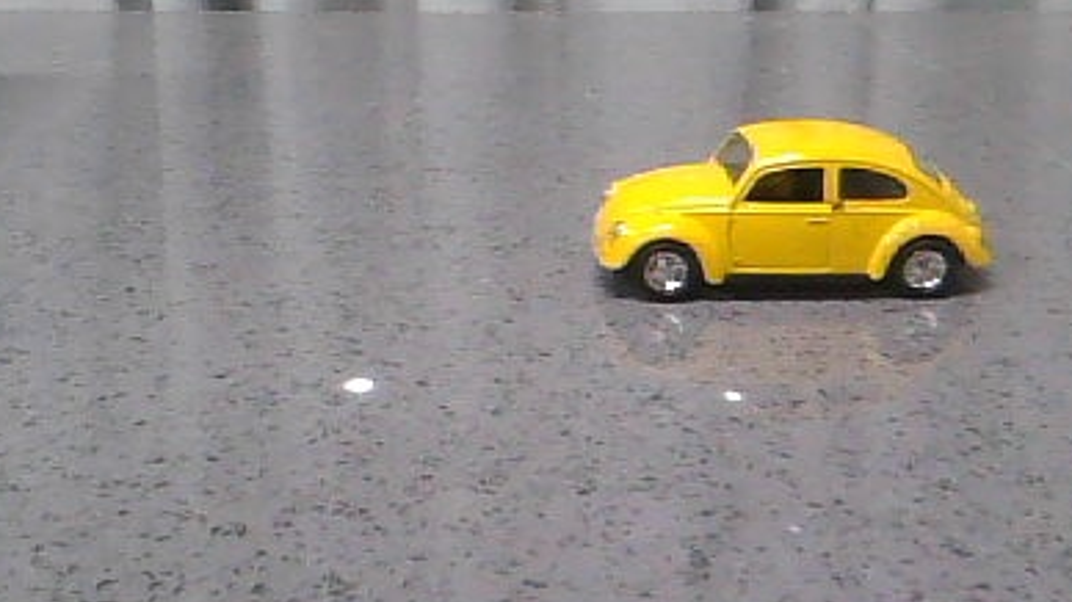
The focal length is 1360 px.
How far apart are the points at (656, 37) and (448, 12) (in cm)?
11.6
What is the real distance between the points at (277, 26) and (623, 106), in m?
0.202
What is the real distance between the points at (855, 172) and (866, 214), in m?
0.011
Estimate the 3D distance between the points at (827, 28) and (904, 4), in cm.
4.5
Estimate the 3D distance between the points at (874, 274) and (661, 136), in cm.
43.6
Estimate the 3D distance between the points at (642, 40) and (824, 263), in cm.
43.7
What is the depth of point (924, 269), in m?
0.357
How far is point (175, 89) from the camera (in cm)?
77.0
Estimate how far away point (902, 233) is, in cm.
35.5
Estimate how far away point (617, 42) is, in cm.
77.5
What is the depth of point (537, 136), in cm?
86.5
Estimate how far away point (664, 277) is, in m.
0.358
